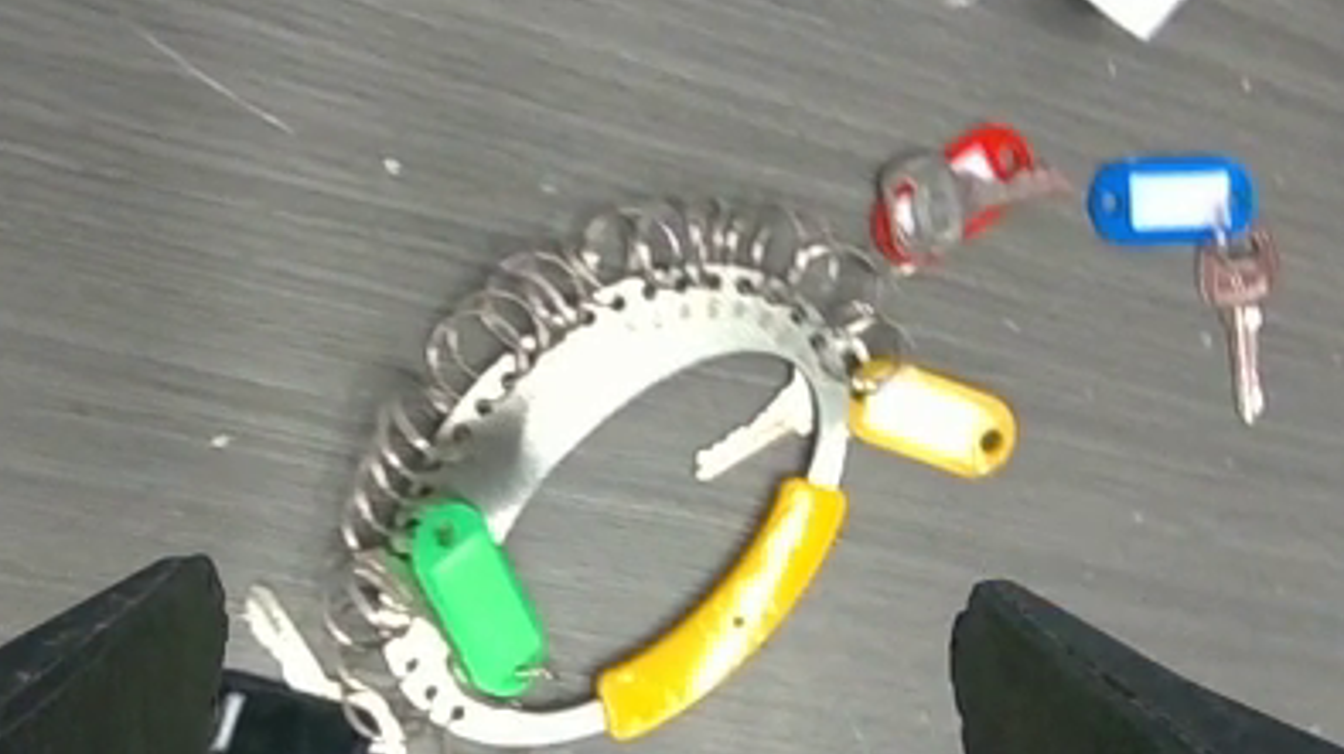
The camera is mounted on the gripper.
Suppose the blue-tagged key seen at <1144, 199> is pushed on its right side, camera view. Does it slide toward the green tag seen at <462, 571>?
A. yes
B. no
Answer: A
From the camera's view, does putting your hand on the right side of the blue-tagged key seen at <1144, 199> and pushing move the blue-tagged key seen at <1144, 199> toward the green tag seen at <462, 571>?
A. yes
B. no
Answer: A
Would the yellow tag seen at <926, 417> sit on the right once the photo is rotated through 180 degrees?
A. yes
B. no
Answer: B
